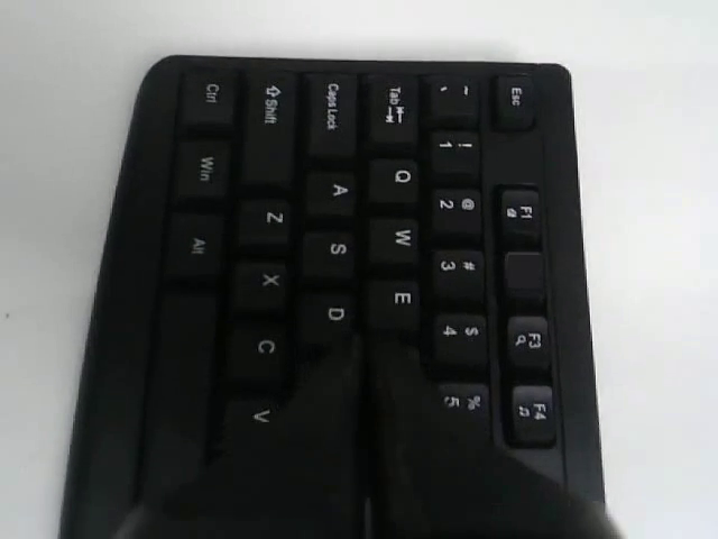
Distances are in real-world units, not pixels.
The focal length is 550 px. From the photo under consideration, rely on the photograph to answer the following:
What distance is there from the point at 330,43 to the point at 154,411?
13.5cm

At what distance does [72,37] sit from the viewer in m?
0.195

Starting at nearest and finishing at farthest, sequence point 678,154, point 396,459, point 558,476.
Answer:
point 396,459
point 558,476
point 678,154

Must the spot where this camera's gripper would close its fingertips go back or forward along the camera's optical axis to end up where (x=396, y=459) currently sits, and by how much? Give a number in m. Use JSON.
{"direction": "back", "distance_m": 0.052}

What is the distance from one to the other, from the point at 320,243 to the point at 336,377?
7.3cm

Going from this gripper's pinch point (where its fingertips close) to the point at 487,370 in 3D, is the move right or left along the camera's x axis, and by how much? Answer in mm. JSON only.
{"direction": "right", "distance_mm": 35}

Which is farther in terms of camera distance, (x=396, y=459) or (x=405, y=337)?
(x=405, y=337)

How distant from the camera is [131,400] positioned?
153 millimetres

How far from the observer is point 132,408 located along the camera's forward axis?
153mm

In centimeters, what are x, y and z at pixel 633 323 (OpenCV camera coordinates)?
(8.9, 2.5, 18.0)

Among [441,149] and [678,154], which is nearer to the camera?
[441,149]

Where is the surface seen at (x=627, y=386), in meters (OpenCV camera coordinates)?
(0.085, 0.044, 0.176)

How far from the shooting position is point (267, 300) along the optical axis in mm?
158

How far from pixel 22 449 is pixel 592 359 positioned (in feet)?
0.550

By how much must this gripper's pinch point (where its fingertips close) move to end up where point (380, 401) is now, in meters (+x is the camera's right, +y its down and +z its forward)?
(0.002, -0.009, -0.033)

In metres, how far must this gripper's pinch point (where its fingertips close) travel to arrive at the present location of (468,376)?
0.046

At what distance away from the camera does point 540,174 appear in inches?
6.78

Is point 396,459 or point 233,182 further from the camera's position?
point 233,182

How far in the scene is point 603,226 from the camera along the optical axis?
0.615ft

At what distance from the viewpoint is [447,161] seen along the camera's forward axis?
0.169 metres

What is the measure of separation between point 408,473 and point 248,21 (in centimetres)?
17.8

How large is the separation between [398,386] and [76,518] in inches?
4.39

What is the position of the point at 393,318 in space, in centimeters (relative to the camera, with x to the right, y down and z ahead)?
(1.0, 2.0, 15.7)

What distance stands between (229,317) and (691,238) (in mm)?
154

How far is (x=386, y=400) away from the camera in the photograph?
8.6cm

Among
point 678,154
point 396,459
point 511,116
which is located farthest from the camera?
point 678,154

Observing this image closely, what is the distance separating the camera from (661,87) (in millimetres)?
201
